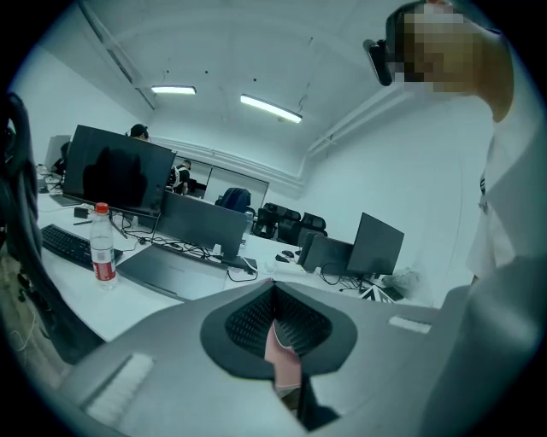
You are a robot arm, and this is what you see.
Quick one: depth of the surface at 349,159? 80.8in
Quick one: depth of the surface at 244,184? 144.6in
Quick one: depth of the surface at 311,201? 122.6in
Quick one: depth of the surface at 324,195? 103.6in
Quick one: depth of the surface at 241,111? 109.9in
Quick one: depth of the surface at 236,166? 132.8in
